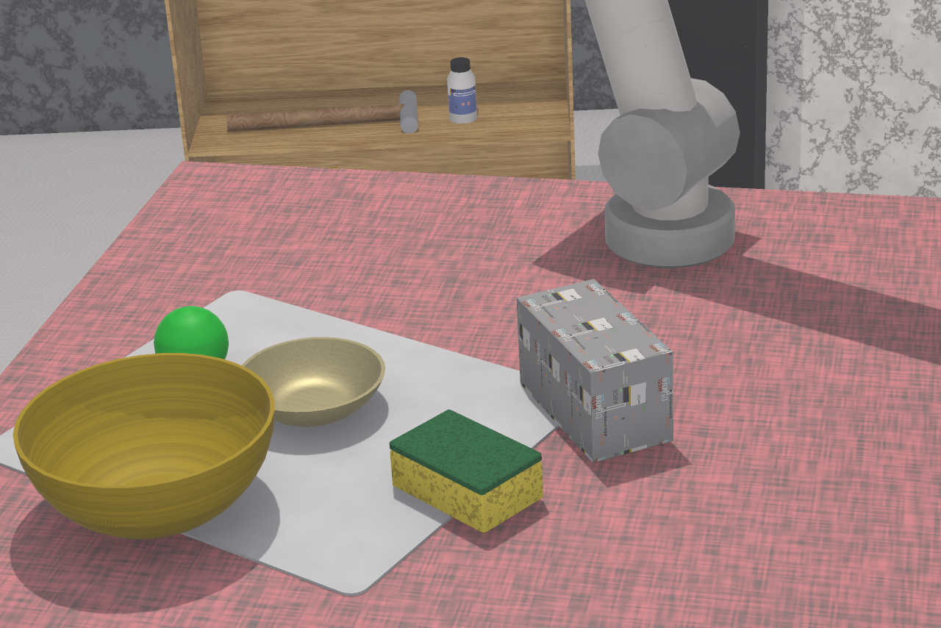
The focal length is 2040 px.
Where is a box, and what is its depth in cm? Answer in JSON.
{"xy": [595, 370], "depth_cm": 139.6}
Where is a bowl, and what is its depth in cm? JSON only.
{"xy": [147, 442], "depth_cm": 145.3}
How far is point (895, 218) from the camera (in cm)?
175.4
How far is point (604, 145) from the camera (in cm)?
167.7
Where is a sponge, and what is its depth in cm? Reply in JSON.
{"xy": [467, 470], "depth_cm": 136.1}
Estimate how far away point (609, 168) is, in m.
1.683
